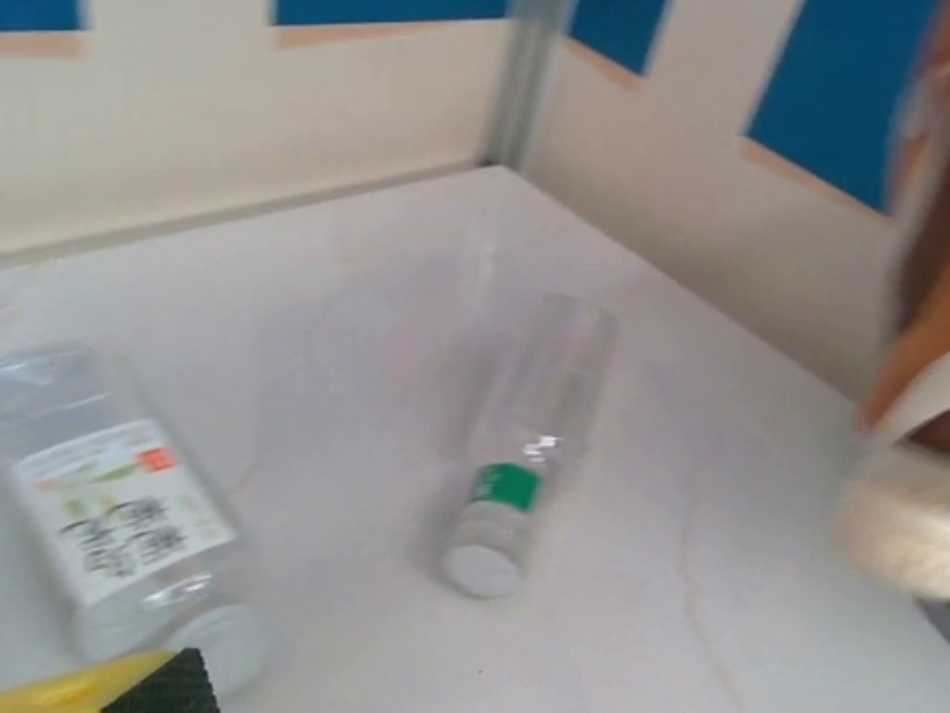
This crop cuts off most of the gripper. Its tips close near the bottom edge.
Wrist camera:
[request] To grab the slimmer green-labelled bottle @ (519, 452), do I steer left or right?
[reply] left
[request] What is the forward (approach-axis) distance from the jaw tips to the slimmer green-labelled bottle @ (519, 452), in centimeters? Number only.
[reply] 30
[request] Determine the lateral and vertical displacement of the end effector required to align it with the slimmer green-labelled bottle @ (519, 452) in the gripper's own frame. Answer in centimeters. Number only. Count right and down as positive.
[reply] [-4, 14]
